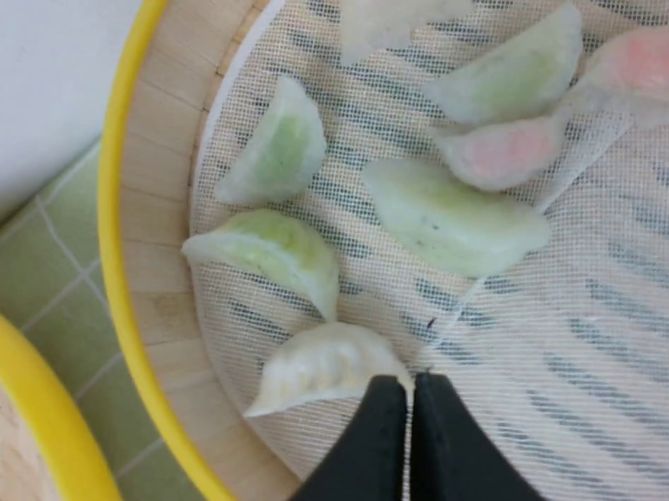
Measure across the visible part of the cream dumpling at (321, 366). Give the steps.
Real span ~ 4.5 cm
Edge pixels: (262, 371), (399, 360)
Span in the image = sqrt((399 - 262)**2 + (371 - 360)**2) = 137 px
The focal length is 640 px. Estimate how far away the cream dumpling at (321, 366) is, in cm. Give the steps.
Distance = focal length * real span / span in the image = 640 * 4.5 / 137 = 21.0 cm
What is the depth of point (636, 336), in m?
0.197
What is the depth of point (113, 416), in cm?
25.5
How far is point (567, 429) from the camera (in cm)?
20.0
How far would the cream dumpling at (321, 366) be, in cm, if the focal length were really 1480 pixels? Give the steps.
Distance = focal length * real span / span in the image = 1480 * 4.5 / 137 = 48.6 cm
